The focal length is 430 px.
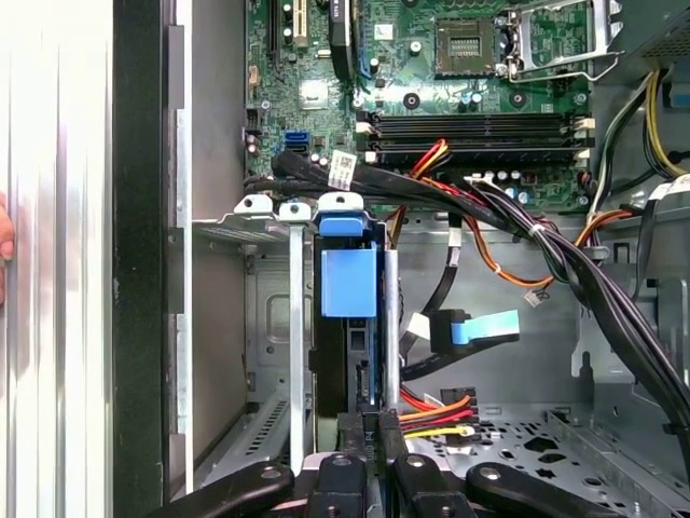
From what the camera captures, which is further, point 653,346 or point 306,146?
point 306,146

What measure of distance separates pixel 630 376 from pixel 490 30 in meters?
0.245

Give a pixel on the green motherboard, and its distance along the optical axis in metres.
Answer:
(431, 65), 0.304 metres

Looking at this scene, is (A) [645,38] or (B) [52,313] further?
(B) [52,313]

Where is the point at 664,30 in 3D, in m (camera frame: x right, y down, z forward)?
(0.181, -0.131, 0.238)

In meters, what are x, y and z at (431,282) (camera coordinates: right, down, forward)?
(0.066, 0.014, 0.319)

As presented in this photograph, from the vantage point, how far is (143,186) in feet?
0.503

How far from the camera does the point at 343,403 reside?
17.0 centimetres

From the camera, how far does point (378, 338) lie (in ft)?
0.576

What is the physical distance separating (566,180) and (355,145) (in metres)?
0.151

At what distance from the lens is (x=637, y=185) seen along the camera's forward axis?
303 millimetres

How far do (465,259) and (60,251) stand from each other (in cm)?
31.4

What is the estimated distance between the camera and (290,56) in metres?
0.305

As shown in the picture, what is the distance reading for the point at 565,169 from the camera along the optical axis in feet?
0.981

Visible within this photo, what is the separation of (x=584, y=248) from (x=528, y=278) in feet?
0.155

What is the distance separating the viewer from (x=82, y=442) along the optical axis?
33.2 cm

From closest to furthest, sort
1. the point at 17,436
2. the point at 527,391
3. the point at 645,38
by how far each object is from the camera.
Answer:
the point at 645,38 → the point at 527,391 → the point at 17,436

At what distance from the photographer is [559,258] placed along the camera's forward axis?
23.1 cm
